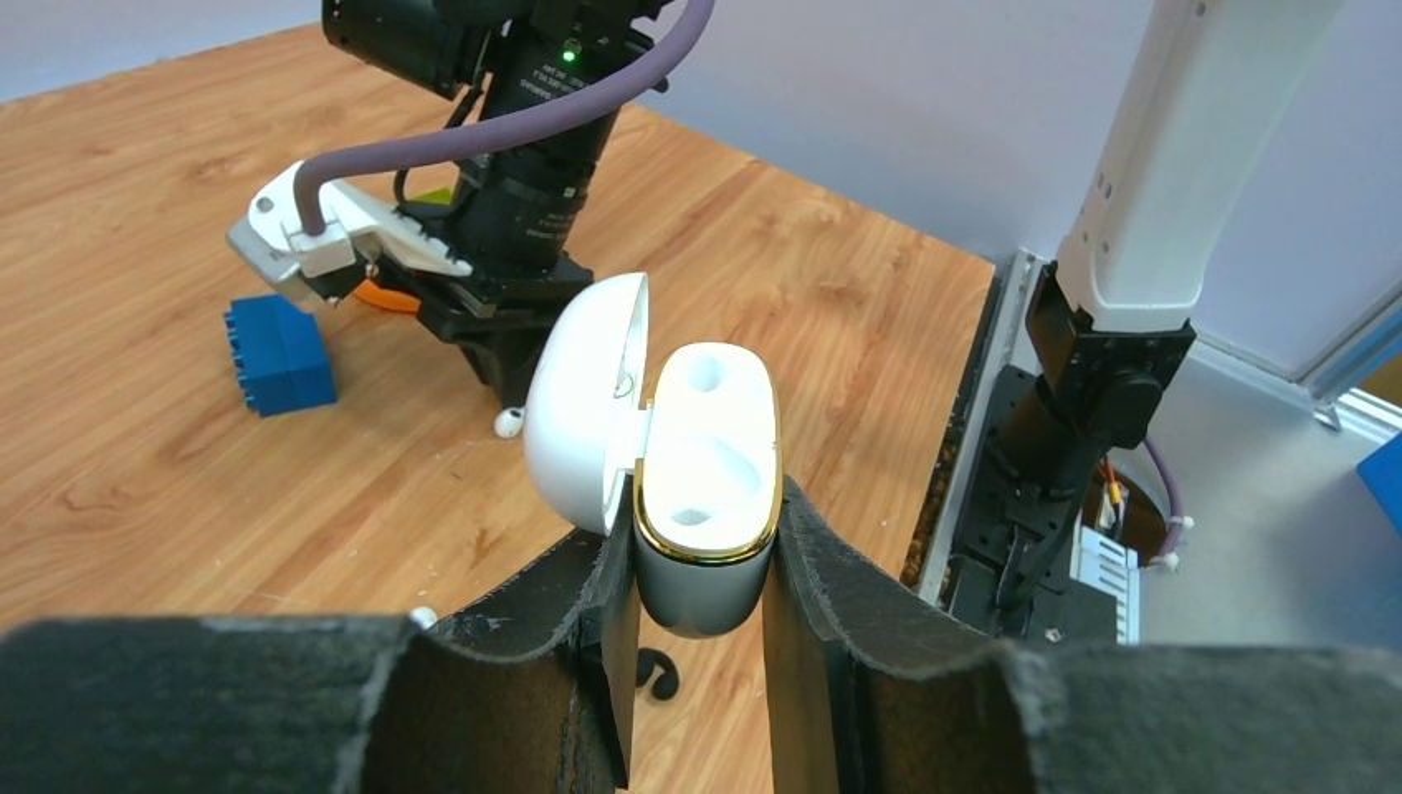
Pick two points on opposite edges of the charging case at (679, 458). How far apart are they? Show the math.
True size ≈ 4.6 cm
Edge pixels: (556, 325), (768, 555)
Size in pixels = √((768 − 556)² + (555 − 325)²) = 313 px
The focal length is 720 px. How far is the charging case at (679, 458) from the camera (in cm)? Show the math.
Distance from the camera = focal length × true size ÷ size in pixels = 720 × 4.6 ÷ 313 = 10.6 cm
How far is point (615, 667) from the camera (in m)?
0.091
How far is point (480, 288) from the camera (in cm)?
31.1
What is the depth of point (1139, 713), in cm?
3.3
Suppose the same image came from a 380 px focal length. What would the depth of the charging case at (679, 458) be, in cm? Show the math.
Distance from the camera = focal length × true size ÷ size in pixels = 380 × 4.6 ÷ 313 = 5.6 cm
